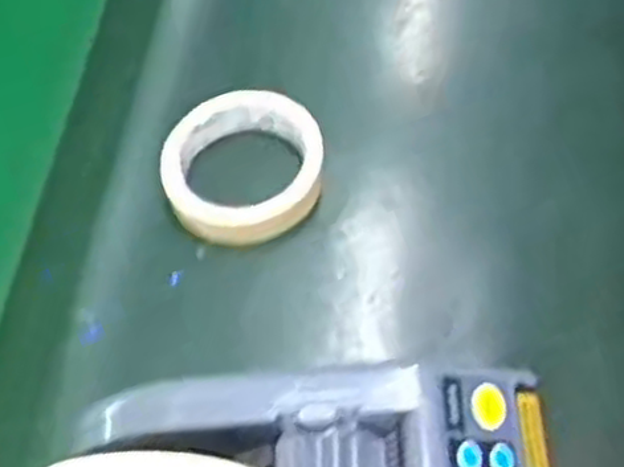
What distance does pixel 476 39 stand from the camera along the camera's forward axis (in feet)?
1.986

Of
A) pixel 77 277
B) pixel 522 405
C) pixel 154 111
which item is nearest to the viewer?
pixel 522 405

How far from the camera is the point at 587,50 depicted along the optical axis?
0.574 meters

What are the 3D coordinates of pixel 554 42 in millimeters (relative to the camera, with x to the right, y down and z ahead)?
(158, -125, 576)

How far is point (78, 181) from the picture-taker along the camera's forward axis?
58.2 cm

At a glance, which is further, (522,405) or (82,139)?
(82,139)

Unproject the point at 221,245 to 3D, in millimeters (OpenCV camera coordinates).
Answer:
(-53, 7, 551)

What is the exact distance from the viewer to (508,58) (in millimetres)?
588

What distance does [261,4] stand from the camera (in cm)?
66.9

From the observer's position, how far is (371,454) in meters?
0.354

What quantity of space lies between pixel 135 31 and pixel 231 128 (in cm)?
11.9

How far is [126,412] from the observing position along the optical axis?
380 millimetres

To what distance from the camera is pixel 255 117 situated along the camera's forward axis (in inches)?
22.77

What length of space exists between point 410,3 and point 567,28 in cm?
11.9

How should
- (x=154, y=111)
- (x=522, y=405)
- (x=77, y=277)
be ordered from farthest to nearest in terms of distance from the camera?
(x=154, y=111), (x=77, y=277), (x=522, y=405)

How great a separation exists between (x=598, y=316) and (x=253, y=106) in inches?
9.80

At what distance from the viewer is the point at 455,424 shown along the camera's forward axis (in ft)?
1.137

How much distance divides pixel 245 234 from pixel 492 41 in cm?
21.2

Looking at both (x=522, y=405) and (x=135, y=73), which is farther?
(x=135, y=73)

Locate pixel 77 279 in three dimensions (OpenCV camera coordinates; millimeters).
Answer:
(-136, 27, 544)

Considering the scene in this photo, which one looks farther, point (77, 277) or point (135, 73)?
point (135, 73)

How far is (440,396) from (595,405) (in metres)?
0.198

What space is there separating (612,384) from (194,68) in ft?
1.156
